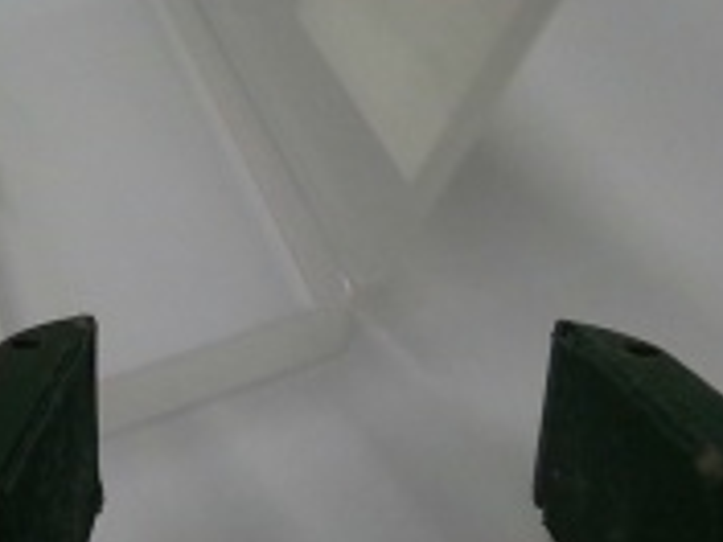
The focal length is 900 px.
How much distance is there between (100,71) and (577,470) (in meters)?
0.185

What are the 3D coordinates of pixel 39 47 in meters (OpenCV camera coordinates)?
(-0.091, -0.063, 0.244)

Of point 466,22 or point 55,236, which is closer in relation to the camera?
point 466,22

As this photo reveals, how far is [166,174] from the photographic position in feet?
0.708

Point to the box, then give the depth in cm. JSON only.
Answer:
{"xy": [186, 88], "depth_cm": 23.4}

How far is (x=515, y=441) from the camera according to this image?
0.175 metres

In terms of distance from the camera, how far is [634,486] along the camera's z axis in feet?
0.280

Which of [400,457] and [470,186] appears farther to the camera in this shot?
[470,186]

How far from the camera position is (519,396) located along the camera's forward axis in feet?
0.595

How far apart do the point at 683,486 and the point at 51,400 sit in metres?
0.056

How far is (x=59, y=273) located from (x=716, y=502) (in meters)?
0.157

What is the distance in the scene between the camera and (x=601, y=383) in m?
0.092

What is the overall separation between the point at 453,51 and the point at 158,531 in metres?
0.100

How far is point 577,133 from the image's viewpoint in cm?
22.5

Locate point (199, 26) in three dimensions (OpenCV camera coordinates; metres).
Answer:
(-0.046, -0.068, 0.248)

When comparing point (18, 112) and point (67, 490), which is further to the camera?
point (18, 112)

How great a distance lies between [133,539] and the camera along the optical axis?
160 mm

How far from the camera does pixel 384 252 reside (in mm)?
196
